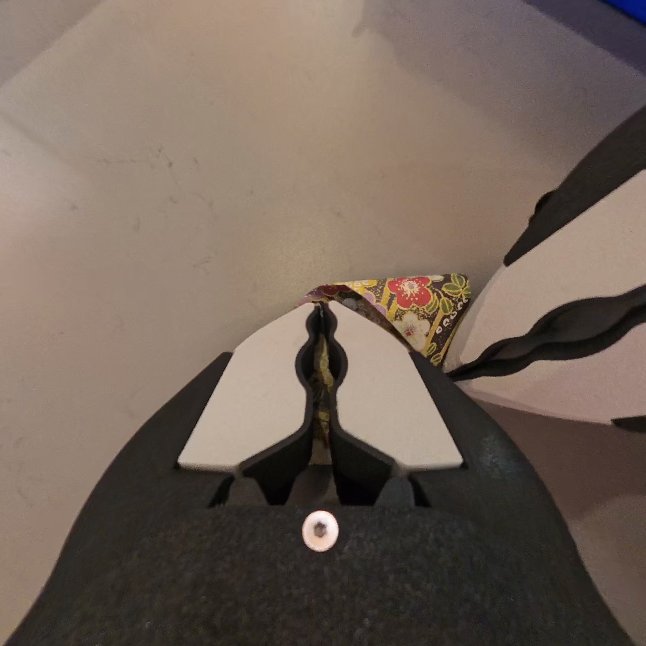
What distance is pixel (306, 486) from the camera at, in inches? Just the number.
5.3
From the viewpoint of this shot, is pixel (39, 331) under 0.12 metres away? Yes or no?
No
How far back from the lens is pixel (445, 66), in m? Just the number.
0.179
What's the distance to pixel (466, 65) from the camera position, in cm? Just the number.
17.8
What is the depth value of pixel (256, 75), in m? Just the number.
0.179
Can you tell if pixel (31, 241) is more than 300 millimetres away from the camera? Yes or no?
No
